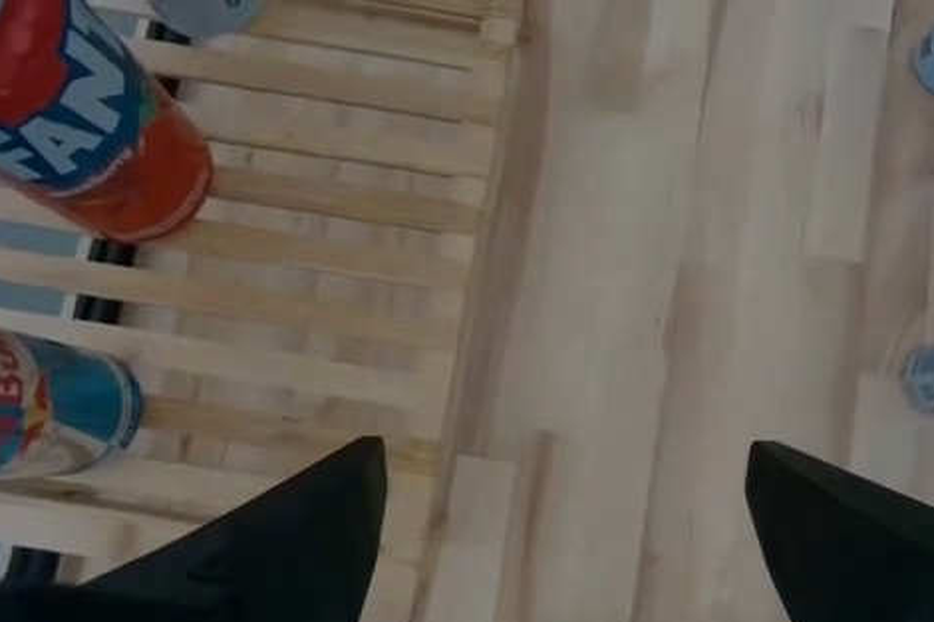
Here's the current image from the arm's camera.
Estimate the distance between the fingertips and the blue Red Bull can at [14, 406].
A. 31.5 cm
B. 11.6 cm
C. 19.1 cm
C
